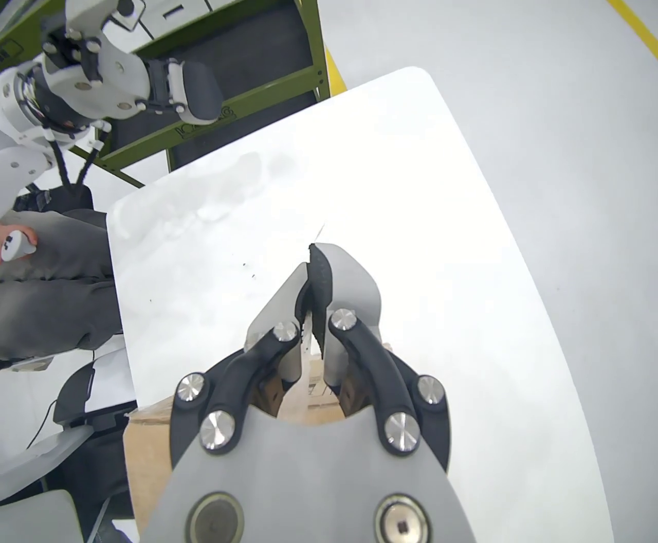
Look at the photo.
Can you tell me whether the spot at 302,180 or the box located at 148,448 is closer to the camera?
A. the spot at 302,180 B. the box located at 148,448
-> B
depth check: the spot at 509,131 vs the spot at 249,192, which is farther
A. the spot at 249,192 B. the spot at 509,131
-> B
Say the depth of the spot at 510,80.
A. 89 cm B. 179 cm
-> A
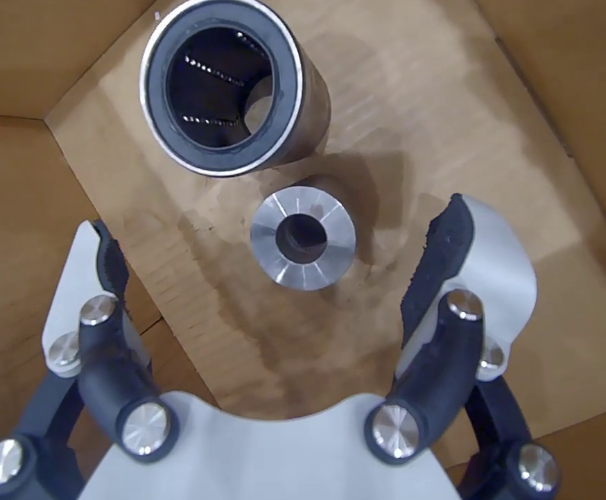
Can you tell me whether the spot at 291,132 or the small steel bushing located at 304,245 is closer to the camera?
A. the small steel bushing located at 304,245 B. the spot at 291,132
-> B
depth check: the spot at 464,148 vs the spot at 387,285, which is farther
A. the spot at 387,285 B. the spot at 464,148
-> A
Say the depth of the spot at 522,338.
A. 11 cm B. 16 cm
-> B
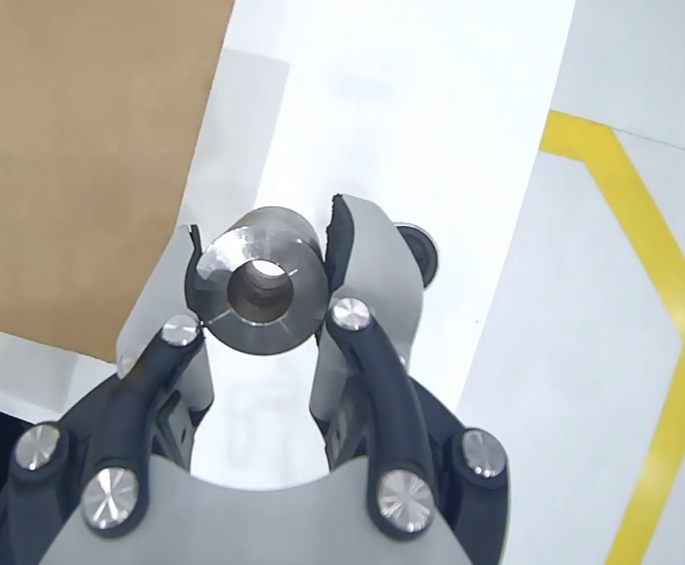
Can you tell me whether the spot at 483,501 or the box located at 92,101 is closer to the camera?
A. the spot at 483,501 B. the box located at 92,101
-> A
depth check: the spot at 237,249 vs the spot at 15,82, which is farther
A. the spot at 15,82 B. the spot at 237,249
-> A
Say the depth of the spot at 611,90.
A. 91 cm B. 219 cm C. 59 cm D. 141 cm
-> A
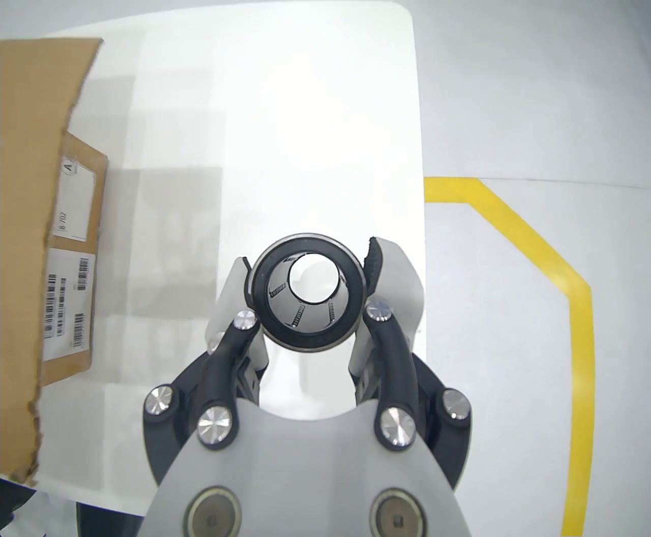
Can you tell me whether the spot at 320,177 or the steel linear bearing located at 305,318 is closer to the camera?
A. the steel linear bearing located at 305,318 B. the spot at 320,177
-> A
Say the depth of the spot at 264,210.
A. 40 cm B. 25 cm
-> B
